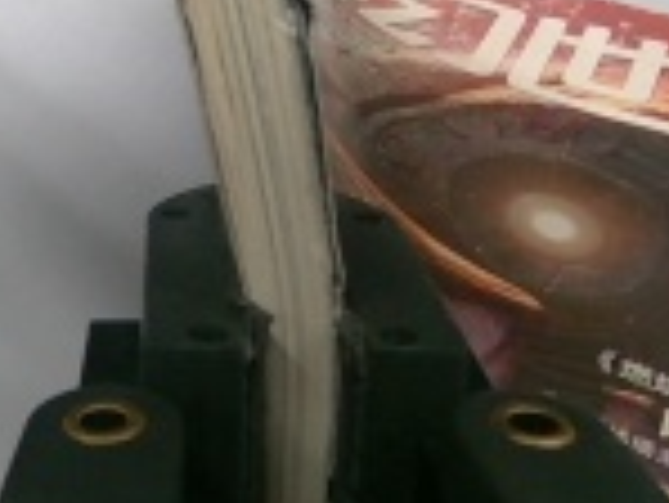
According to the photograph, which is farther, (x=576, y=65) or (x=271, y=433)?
(x=576, y=65)

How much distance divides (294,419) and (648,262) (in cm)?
15.4

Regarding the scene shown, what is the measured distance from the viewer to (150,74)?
255 millimetres

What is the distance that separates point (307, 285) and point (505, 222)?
0.145 m

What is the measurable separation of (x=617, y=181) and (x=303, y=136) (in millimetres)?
173

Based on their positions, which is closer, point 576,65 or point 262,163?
point 262,163

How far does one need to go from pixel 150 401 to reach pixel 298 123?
25 millimetres

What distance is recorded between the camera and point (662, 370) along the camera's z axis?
20.0 centimetres

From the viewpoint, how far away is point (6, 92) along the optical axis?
24.1 cm

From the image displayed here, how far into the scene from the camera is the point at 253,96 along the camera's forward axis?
78mm

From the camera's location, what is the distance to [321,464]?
0.085 m

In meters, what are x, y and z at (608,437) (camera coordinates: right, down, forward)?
(0.020, 0.014, 0.076)

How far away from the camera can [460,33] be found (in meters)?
0.274

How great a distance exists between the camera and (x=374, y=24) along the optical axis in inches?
10.66

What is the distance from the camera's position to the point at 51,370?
18.3cm

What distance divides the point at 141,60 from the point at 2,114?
0.141 feet

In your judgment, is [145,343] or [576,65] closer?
[145,343]

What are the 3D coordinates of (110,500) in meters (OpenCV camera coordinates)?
(-0.015, 0.017, 0.063)

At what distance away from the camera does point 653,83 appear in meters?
0.270

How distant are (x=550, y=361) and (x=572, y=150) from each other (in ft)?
0.225

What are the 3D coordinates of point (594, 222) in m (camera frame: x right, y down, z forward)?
(0.056, -0.007, 0.228)
